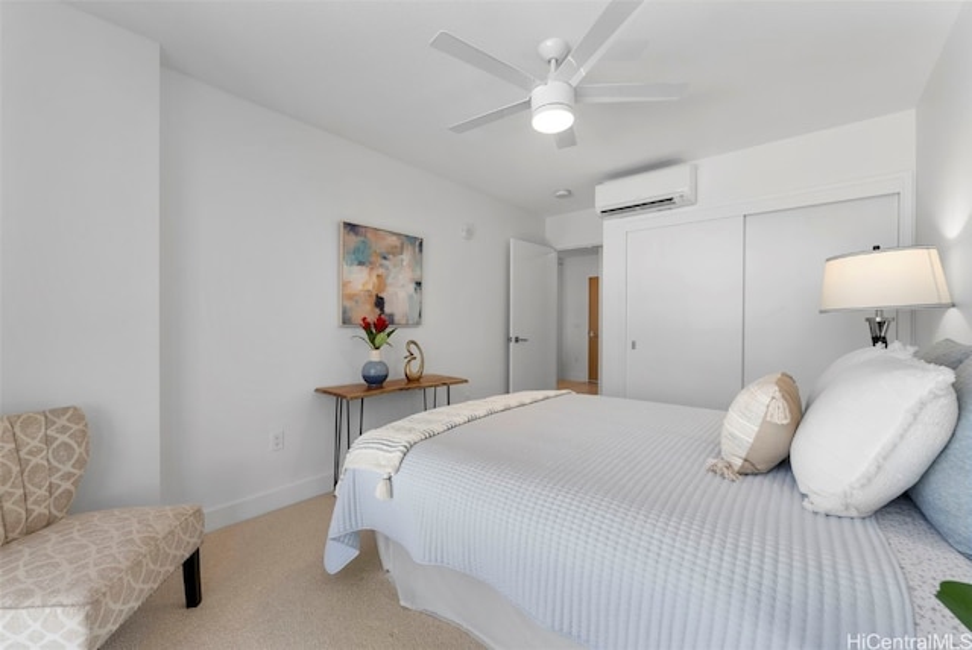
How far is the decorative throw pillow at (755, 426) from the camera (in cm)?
116.6
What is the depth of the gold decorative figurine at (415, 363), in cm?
315.4
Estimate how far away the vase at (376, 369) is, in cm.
268.8
